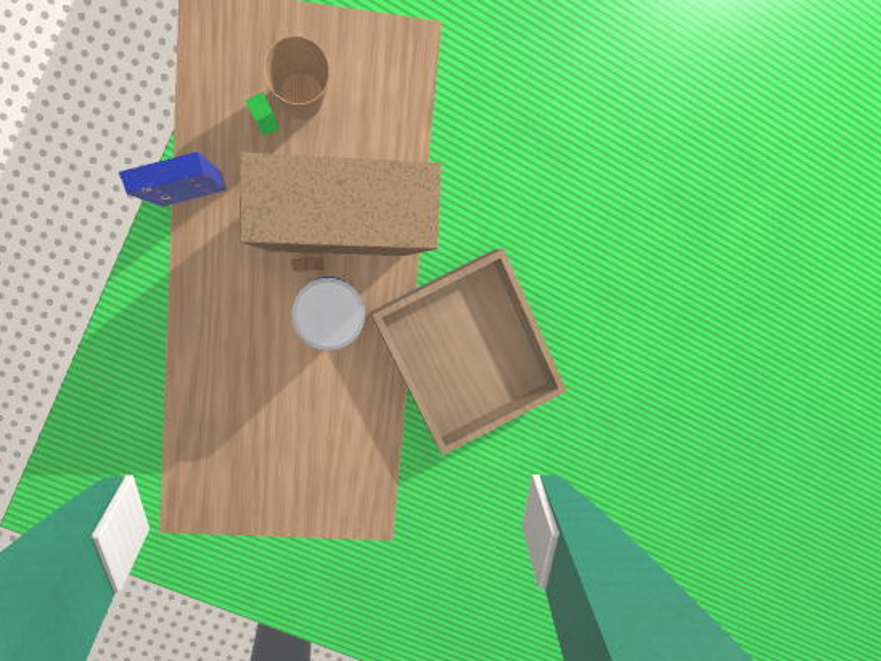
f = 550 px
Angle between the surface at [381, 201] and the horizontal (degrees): 0 deg
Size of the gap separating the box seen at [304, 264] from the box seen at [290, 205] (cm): 0.6 centimeters
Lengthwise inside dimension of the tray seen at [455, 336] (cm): 16.0 centimeters
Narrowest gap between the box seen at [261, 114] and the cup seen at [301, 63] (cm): 0.8 centimeters
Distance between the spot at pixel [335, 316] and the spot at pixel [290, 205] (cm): 12.3 centimeters
